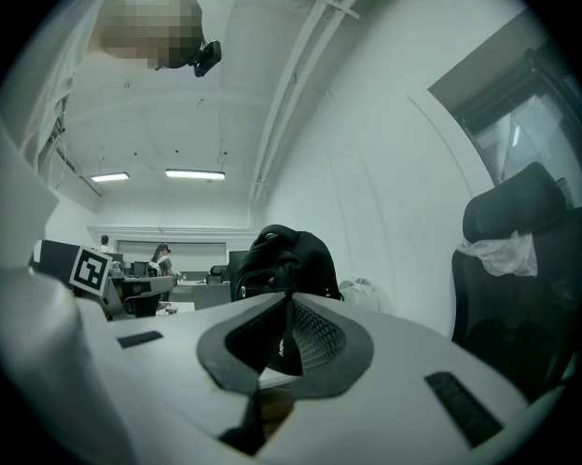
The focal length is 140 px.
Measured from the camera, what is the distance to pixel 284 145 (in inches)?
87.06

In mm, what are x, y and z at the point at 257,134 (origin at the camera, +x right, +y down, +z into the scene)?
(-598, -1752, 2178)

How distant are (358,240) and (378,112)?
2.803 feet

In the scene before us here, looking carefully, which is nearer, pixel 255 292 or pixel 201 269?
pixel 255 292

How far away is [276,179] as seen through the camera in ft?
8.819

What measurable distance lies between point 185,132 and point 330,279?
307.7 cm

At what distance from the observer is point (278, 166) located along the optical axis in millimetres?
2576

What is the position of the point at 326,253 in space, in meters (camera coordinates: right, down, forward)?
(0.100, 0.060, 0.384)

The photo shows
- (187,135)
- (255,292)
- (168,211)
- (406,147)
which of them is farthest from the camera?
(168,211)

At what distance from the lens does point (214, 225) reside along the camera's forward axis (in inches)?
132.24

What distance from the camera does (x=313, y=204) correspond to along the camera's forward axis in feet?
4.632

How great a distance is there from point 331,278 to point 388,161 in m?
0.719

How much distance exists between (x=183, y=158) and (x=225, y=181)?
1142 mm

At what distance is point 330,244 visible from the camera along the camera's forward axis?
117.2cm

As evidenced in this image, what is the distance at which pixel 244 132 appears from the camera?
2.101 m

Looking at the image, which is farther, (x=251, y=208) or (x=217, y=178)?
(x=251, y=208)

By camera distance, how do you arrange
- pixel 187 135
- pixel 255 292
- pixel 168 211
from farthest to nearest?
pixel 168 211
pixel 187 135
pixel 255 292

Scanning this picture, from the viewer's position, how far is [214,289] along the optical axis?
0.776 m

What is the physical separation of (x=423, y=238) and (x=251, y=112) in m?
2.571

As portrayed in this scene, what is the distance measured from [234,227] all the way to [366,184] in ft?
10.846

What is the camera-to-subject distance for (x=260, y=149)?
189.9 cm

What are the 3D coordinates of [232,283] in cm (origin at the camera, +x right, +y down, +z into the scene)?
(-34.1, 30.2, 76.9)

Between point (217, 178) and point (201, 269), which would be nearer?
point (217, 178)
